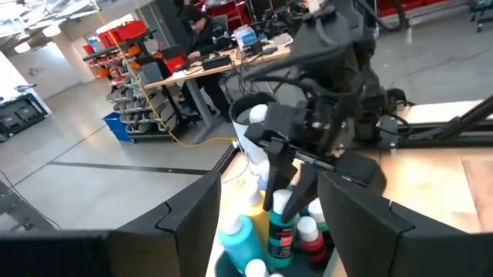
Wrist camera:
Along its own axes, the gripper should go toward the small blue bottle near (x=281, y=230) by 3.3 cm right and 16.8 cm down.
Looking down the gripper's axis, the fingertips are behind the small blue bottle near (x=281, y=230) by 17.2 cm.
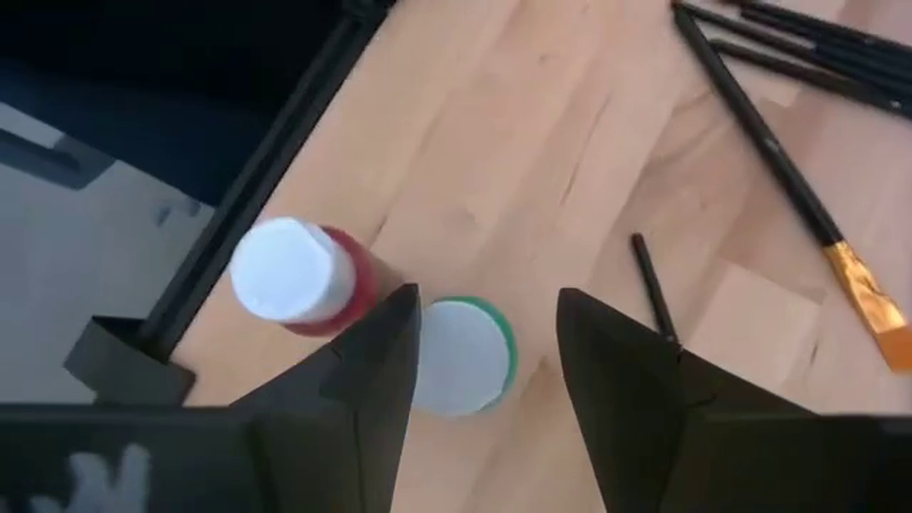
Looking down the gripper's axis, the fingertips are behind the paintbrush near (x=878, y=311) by 7.5 cm.
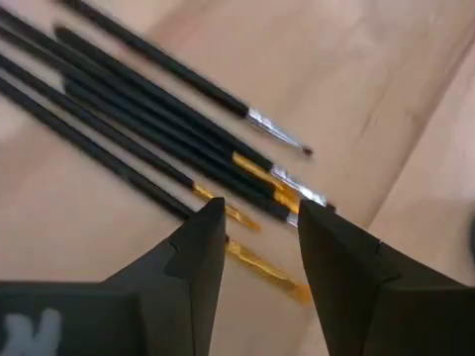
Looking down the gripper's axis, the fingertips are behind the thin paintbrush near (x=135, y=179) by 2.2 cm.
